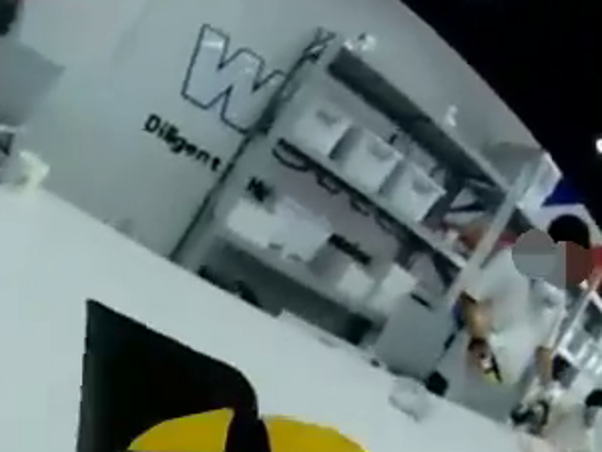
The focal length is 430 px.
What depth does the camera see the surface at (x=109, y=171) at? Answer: 2.35 metres
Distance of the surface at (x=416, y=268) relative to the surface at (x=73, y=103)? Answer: 2.59 metres
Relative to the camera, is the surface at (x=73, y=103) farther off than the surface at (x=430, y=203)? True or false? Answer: false
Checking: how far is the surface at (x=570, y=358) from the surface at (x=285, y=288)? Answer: 2.94 metres
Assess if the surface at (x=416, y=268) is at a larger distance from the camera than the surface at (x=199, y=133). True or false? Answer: true
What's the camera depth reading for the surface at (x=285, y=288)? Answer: 2.75 metres
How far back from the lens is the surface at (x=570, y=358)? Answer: 3.38 metres
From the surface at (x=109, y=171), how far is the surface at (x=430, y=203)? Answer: 1.90 metres
